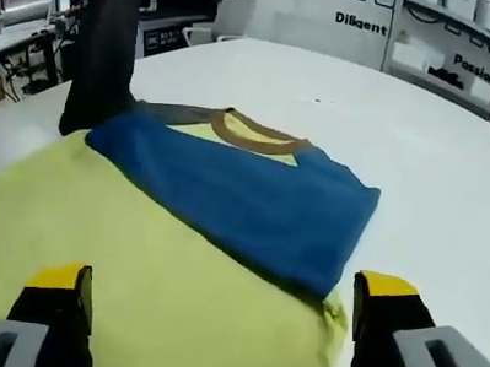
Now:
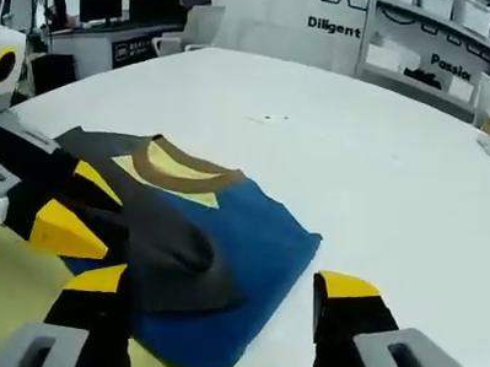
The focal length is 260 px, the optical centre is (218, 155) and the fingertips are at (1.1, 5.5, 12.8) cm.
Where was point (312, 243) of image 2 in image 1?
[373, 195]
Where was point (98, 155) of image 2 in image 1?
[178, 122]
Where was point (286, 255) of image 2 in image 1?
[356, 204]
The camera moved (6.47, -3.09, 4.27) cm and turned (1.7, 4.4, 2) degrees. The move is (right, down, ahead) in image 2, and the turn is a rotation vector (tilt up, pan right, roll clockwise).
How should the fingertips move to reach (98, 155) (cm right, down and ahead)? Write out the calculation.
Match in image 1: (178, 122)
Lens distortion: too large to triangulate
Estimated depth: about 29.1 cm
Right of the camera: about -14.4 cm
Down from the camera: about 0.0 cm
From the fingertips = (right, down, depth) - fingertips = (-14.4, 0.0, 29.1) - (1.1, 5.5, 12.8) = (-15.5, -5.5, 16.3) cm
If I closed now, would that point be between the fingertips? no
